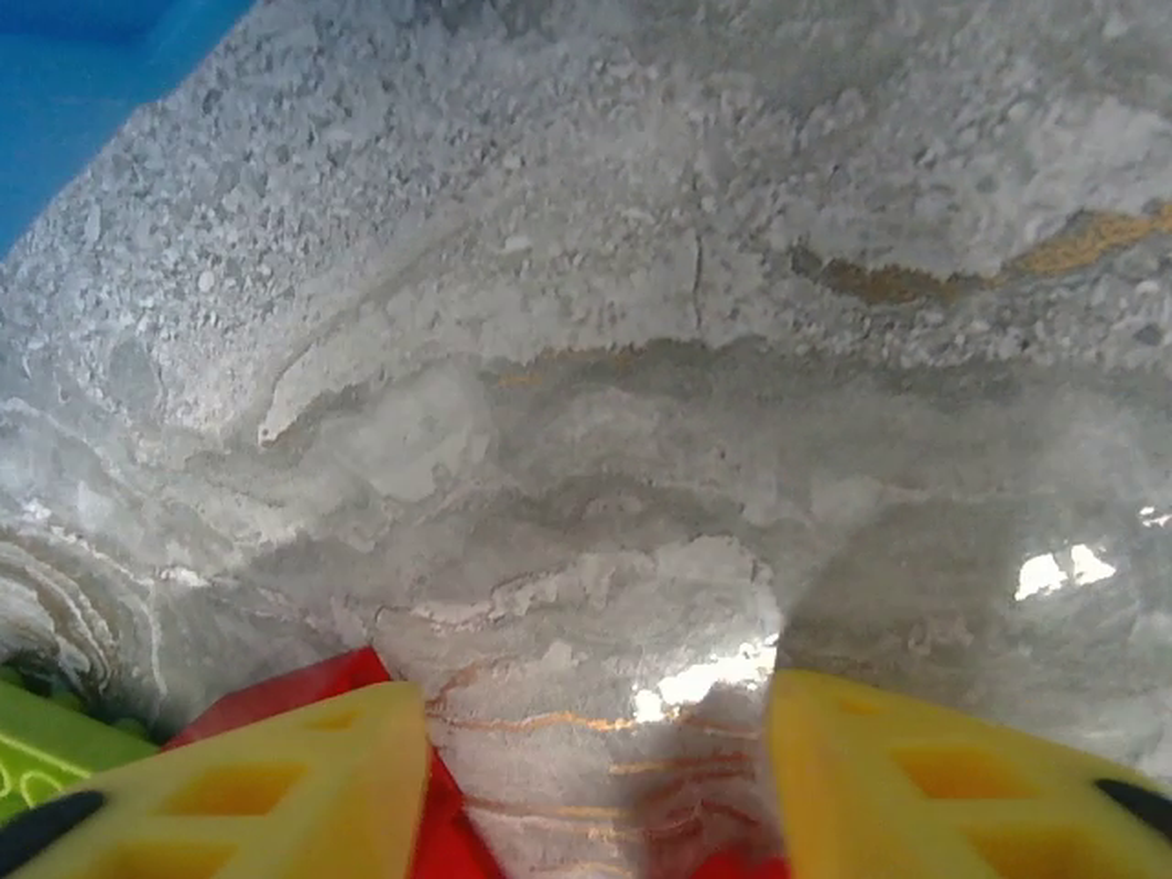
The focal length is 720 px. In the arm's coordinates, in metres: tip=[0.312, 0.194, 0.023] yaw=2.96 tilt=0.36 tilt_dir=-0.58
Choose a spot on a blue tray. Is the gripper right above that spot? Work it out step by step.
Blue tray: at (83, 63)
Spot straight below the gripper: (619, 666)
Offset right in the image ~ -0.038 m
Offset up in the image ~ 0.076 m
Image right, in the arm's axes = (cos(yaw), sin(yaw)) = (cos(2.96), sin(2.96)) = (-0.984, 0.181)
Image up, in the arm's axes = (-sin(yaw), cos(yaw)) = (-0.181, -0.984)
Move = offset right * image right + offset up * image up = -0.038 * (-0.984, 0.181) + 0.076 * (-0.181, -0.984) = (0.024, -0.082) m
New position = tip + move = (0.312, 0.194) + (0.024, -0.082) = (0.336, 0.112) m
Distance to move = sqrt(0.024**2 + (-0.082)**2) = 0.085 m
Lined up (within 0.02 m)? 0.085 >= 0.02, so no
